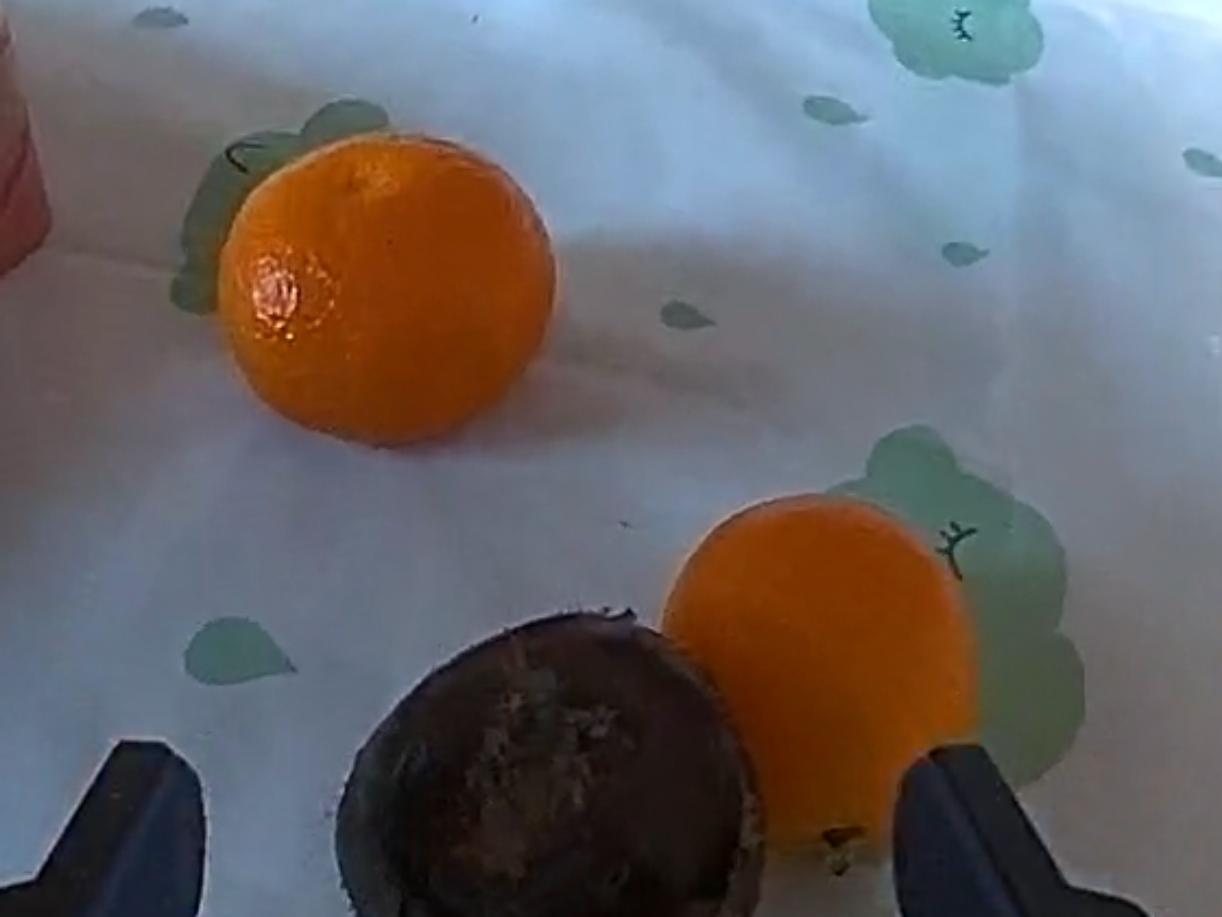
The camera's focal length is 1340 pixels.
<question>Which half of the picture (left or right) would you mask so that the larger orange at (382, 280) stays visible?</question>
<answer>Right.</answer>
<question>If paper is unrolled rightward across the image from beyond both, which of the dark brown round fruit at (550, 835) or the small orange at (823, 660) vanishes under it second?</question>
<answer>The small orange.</answer>
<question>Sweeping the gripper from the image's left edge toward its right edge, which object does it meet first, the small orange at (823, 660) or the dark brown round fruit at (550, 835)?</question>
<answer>The dark brown round fruit.</answer>
